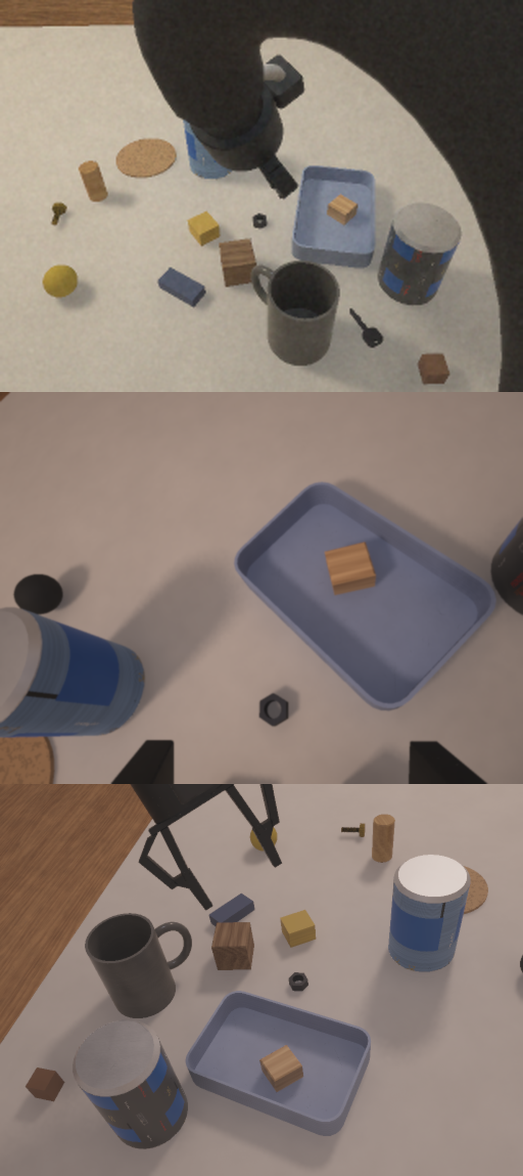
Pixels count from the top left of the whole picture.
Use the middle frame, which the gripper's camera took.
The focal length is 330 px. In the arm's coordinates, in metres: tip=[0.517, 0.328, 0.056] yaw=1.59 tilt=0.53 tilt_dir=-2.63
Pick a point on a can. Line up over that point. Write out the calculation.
Can: at (63, 679)
Where the gripper would land: (329, 745)
Gap right in the image ≈ -0.147 m
Gap up in the image ≈ 0.038 m
Image right, in the arm's axes = (cos(yaw), sin(yaw)) = (cos(1.59), sin(1.59)) = (-0.019, 1.000)
Image up, in the arm's axes = (-sin(yaw), cos(yaw)) = (-1.000, -0.019)
Move = gap right * image right + gap up * image up = -0.147 * (-0.019, 1.000) + 0.038 * (-1.000, -0.019) = (-0.035, -0.148) m
Goal = tip + move = (0.517, 0.328) + (-0.035, -0.148) = (0.482, 0.180) m
Length of the move = sqrt((-0.035)^2 + (-0.148)^2) = 0.152 m
Already lined up (within 0.02 m)? 0.152 >= 0.02, so no
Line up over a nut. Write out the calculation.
Nut: at (265, 707)
Where the gripper would land: (329, 745)
Gap right in the image ≈ -0.044 m
Gap up in the image ≈ 0.025 m
Image right, in the arm's axes = (cos(yaw), sin(yaw)) = (cos(1.59), sin(1.59)) = (-0.019, 1.000)
Image up, in the arm's axes = (-sin(yaw), cos(yaw)) = (-1.000, -0.019)
Move = gap right * image right + gap up * image up = -0.044 * (-0.019, 1.000) + 0.025 * (-1.000, -0.019) = (-0.024, -0.044) m
Goal = tip + move = (0.517, 0.328) + (-0.024, -0.044) = (0.493, 0.284) m
Length of the move = sqrt((-0.024)^2 + (-0.044)^2) = 0.050 m
Already lined up (within 0.02 m)? 0.050 >= 0.02, so no
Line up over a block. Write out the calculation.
Block: at (350, 568)
Where the gripper would land: (329, 745)
Gap right in the image ≈ 0.027 m
Gap up in the image ≈ 0.117 m
Image right, in the arm's axes = (cos(yaw), sin(yaw)) = (cos(1.59), sin(1.59)) = (-0.019, 1.000)
Image up, in the arm's axes = (-sin(yaw), cos(yaw)) = (-1.000, -0.019)
Move = gap right * image right + gap up * image up = 0.027 * (-0.019, 1.000) + 0.117 * (-1.000, -0.019) = (-0.118, 0.025) m
Goal = tip + move = (0.517, 0.328) + (-0.118, 0.025) = (0.399, 0.353) m
Length of the move = sqrt((-0.118)^2 + 0.025^2) = 0.121 m
Already lined up (within 0.02 m)? 0.121 >= 0.02, so no
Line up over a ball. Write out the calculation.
Ball: at (38, 593)
Where the gripper would land: (329, 745)
Gap right in the image ≈ -0.254 m
Gap up in the image ≈ 0.126 m
Image right, in the arm's axes = (cos(yaw), sin(yaw)) = (cos(1.59), sin(1.59)) = (-0.019, 1.000)
Image up, in the arm's axes = (-sin(yaw), cos(yaw)) = (-1.000, -0.019)
Move = gap right * image right + gap up * image up = -0.254 * (-0.019, 1.000) + 0.126 * (-1.000, -0.019) = (-0.121, -0.256) m
Goal = tip + move = (0.517, 0.328) + (-0.121, -0.256) = (0.396, 0.072) m
Length of the move = sqrt((-0.121)^2 + (-0.256)^2) = 0.283 m
Already lined up (within 0.02 m)? 0.283 >= 0.02, so no
